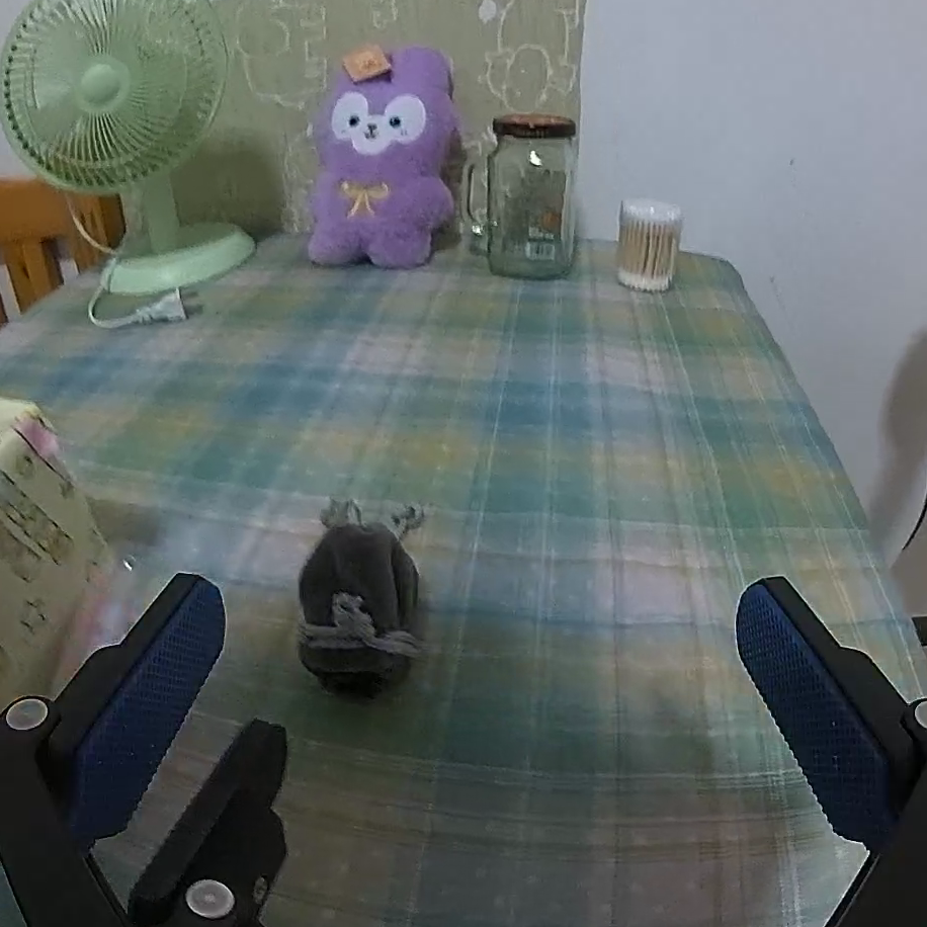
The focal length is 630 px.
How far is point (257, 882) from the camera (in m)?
0.073
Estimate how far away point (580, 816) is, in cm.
17.1
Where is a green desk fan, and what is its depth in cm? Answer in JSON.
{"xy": [115, 113], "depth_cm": 41.9}
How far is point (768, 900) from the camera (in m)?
0.136
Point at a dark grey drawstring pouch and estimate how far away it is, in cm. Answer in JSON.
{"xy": [358, 614], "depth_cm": 19.2}
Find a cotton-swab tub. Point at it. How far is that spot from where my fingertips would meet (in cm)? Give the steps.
Where the fingertips would meet: at (483, 576), depth ≈ 12.9 cm
Cotton-swab tub: at (649, 245), depth ≈ 51.8 cm
Forward = object depth − fingertip depth = 51.8 − 12.9 = 38.9 cm
Right of the fingertips ≈ 14.8 cm
Down from the fingertips ≈ -17.5 cm
Straight-line distance = √(forward² + right² + down²) = √(38.9² + 14.8² + (-17.5)²) = 45.1 cm
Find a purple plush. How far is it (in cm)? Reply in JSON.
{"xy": [378, 164], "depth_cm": 53.1}
